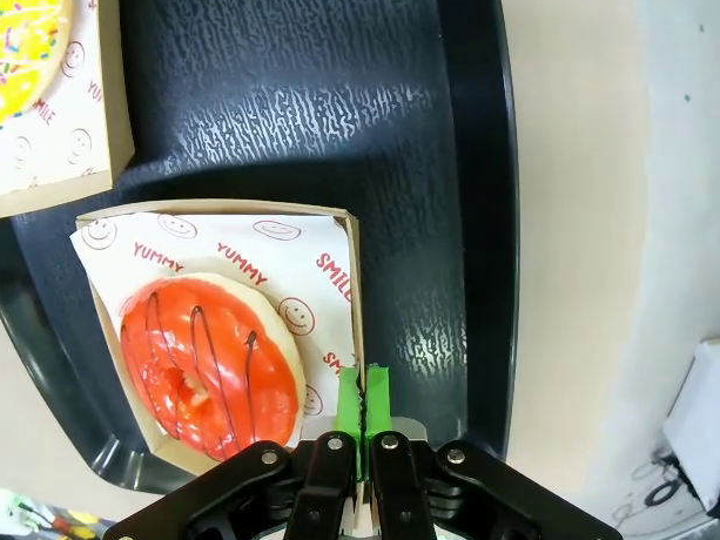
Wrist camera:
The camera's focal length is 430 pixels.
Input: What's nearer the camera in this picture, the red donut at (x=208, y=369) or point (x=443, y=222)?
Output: That's the red donut at (x=208, y=369).
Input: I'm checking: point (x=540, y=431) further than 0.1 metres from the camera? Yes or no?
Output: yes
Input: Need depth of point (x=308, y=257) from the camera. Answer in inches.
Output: 5.9 inches from the camera.
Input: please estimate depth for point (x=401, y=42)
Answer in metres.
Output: Roughly 0.155 metres from the viewpoint.
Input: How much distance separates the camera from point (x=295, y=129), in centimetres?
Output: Close to 17.2 centimetres.
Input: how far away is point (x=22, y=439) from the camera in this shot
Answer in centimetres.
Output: Approximately 29.1 centimetres.
